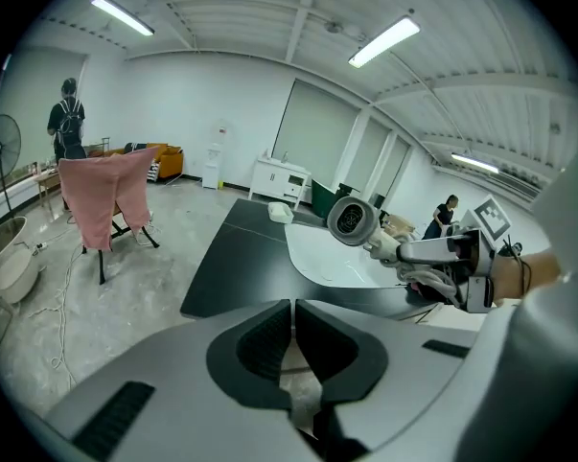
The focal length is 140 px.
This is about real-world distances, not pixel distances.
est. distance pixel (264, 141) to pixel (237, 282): 301cm
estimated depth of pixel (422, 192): 342cm
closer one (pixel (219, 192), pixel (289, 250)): pixel (289, 250)
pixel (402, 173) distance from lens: 319cm
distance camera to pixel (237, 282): 25cm
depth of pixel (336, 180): 318cm
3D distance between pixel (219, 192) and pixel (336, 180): 254cm
